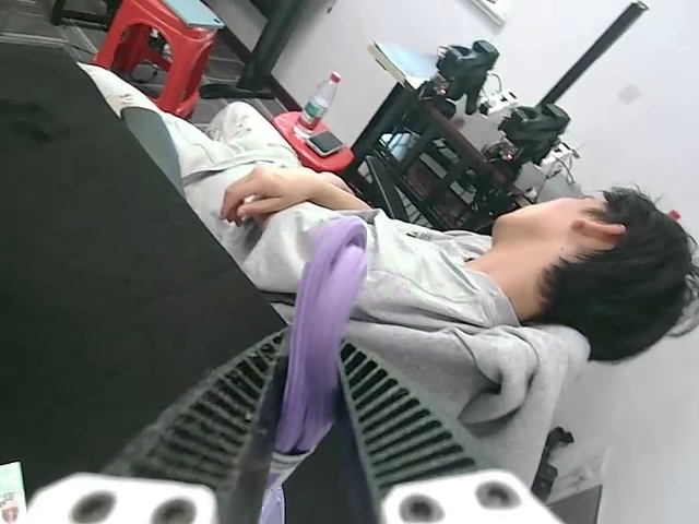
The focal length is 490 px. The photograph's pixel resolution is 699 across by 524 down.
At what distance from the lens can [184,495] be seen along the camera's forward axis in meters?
0.073

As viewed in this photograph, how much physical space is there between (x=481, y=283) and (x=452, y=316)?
8.8 cm

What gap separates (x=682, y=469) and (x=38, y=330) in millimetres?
1064

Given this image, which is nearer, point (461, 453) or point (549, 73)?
point (461, 453)

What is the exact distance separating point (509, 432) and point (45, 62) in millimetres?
707

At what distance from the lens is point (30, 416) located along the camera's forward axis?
14.39 inches

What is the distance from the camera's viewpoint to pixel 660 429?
1.066 metres

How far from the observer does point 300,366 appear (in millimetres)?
116

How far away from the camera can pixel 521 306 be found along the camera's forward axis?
0.615m

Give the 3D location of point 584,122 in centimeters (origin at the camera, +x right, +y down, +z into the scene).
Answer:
(90.4, -50.5, 185.9)

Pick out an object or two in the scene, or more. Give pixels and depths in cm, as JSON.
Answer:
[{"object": "purple strap", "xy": [324, 284], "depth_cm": 11.7}]

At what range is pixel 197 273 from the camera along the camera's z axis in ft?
1.748

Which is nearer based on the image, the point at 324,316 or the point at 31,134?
the point at 324,316

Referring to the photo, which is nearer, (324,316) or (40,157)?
(324,316)

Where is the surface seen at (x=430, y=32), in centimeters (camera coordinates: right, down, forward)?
(37.9, -97.1, 213.8)

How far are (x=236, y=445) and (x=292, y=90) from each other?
2718 millimetres

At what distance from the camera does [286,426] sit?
4.63 inches

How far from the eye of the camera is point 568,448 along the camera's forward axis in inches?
52.51
